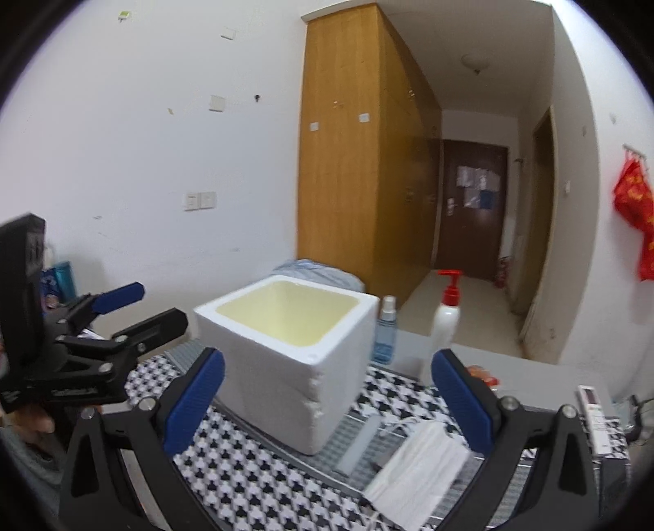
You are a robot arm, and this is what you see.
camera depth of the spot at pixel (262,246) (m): 1.51
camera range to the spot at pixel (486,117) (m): 2.58
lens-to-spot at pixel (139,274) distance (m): 0.89
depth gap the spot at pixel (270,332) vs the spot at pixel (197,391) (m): 0.32
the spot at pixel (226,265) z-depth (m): 1.32
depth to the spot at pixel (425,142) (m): 2.22
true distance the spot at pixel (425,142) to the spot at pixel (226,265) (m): 2.28
